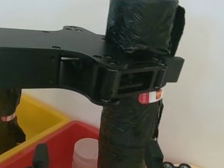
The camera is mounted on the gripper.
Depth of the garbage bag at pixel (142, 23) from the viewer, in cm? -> 15
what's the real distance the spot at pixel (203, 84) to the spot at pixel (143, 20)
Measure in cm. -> 21
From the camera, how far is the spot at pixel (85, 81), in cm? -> 14
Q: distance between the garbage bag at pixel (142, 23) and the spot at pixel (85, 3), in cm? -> 26
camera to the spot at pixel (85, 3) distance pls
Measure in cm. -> 38
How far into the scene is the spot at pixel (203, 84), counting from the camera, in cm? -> 33
